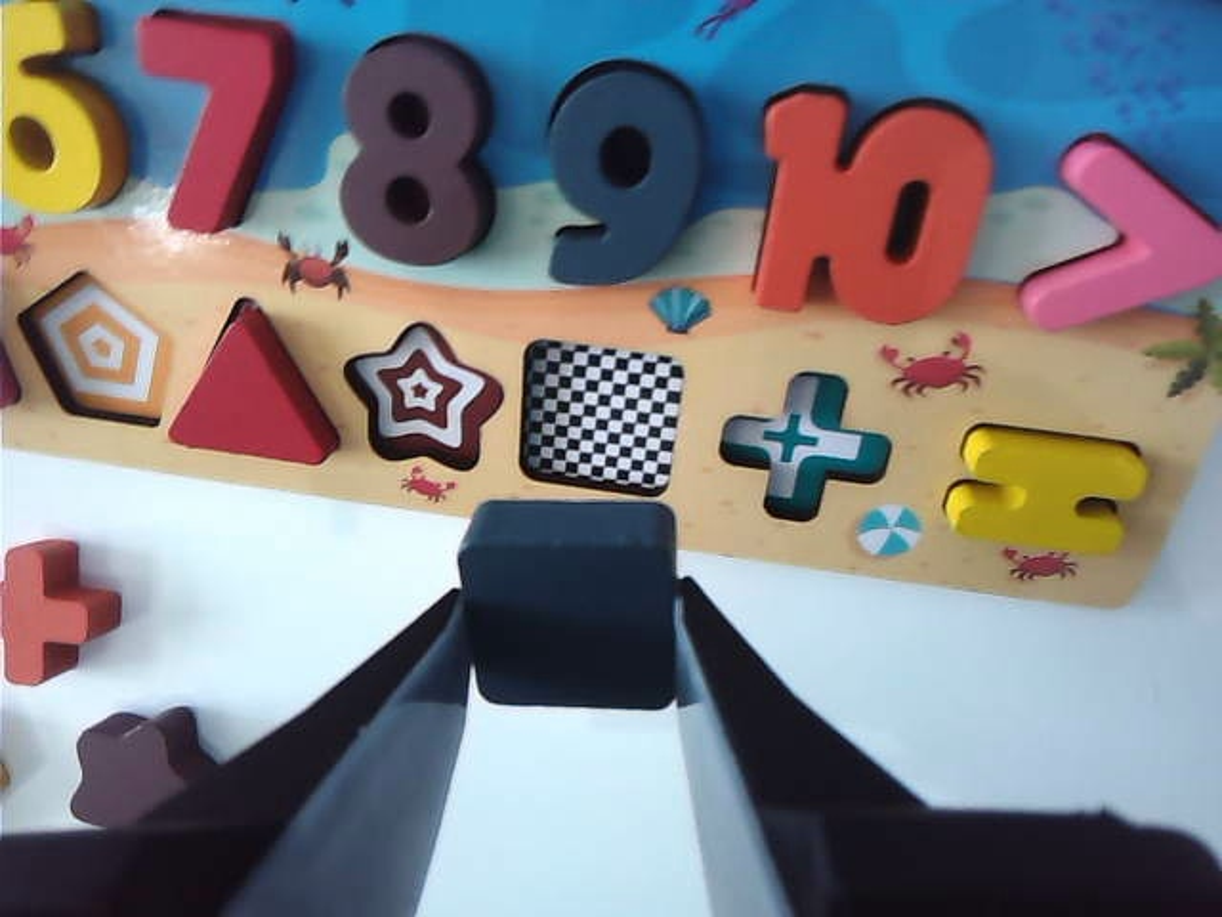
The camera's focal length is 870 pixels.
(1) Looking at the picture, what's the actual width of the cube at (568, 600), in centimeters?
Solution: 2.9 centimeters.
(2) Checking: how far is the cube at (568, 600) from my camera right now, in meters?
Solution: 0.116 meters.
